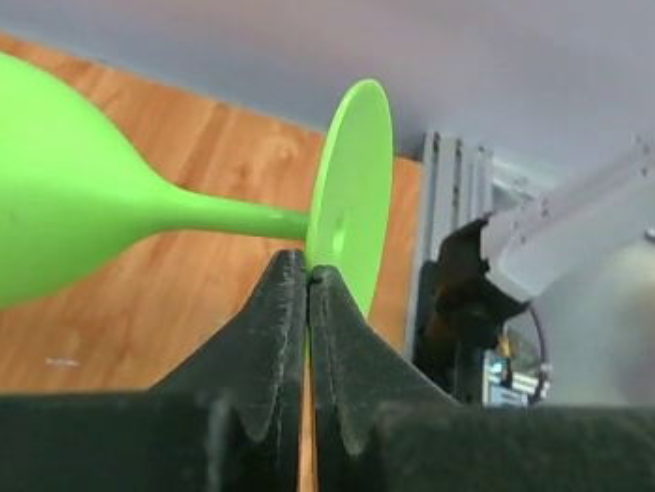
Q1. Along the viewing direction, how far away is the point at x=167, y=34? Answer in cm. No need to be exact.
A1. 88 centimeters

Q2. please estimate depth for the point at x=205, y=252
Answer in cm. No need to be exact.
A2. 74 centimeters

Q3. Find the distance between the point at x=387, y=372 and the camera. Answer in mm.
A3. 91 millimeters

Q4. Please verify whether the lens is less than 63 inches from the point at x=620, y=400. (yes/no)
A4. yes

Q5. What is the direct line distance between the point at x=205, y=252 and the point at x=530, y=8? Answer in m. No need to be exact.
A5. 0.44 meters

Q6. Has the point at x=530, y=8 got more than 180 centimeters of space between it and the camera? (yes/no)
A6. no

